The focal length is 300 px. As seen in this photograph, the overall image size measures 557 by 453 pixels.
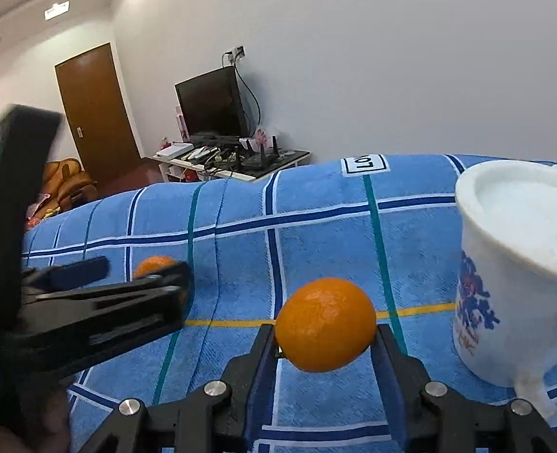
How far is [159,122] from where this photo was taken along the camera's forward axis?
3.018 metres

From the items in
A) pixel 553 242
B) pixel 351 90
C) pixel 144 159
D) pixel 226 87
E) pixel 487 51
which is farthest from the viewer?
pixel 144 159

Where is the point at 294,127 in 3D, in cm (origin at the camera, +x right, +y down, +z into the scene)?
(7.4, -53.1, 152.6)

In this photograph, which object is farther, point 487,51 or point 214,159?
point 214,159

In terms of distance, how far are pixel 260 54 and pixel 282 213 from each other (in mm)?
1537

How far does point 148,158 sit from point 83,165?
1.037 metres

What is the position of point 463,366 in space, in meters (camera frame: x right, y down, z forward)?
(0.104, 0.079, 0.129)

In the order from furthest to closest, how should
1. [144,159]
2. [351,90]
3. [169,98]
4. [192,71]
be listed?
[144,159] > [169,98] > [192,71] > [351,90]

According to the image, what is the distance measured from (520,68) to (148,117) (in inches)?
142.83

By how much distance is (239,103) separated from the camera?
5.193 ft

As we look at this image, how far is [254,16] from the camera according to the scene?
1.313 meters

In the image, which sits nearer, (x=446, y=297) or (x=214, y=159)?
(x=446, y=297)

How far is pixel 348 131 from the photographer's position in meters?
1.273

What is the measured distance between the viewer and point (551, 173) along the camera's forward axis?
107mm

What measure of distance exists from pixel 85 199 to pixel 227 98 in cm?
221.2

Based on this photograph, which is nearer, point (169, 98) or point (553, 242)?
point (553, 242)

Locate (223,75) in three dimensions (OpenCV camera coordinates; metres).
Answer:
(-0.344, -0.874, 1.528)

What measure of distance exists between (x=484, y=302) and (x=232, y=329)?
0.522 feet

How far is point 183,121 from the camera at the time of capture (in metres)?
2.249

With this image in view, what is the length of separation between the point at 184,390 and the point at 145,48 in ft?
11.138

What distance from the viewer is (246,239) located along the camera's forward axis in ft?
0.758

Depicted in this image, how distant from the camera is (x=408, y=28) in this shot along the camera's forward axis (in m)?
0.815

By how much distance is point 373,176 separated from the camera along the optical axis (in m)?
0.219
